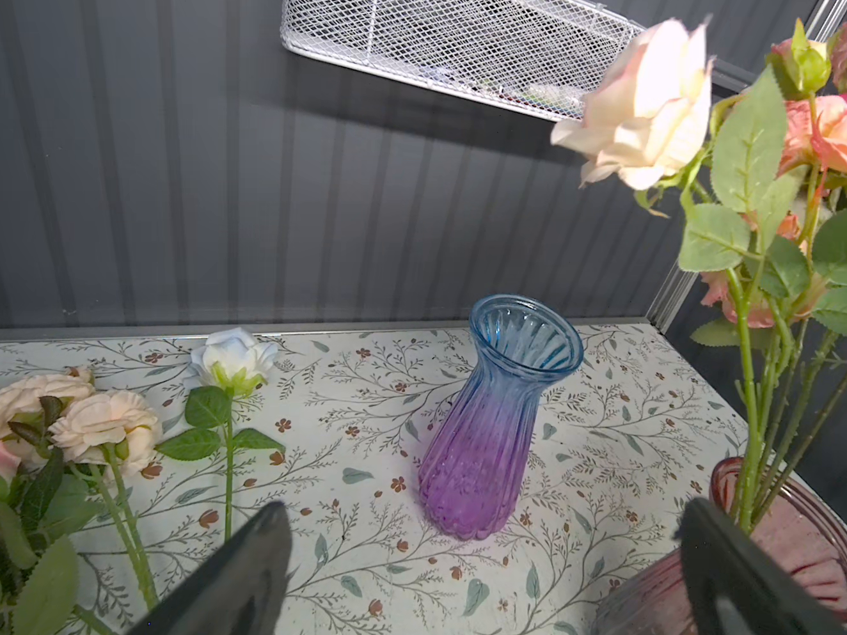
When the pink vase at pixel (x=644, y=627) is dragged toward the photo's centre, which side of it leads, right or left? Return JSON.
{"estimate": "left"}
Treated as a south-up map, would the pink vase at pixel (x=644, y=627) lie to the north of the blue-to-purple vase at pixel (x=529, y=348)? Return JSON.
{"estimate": "yes"}
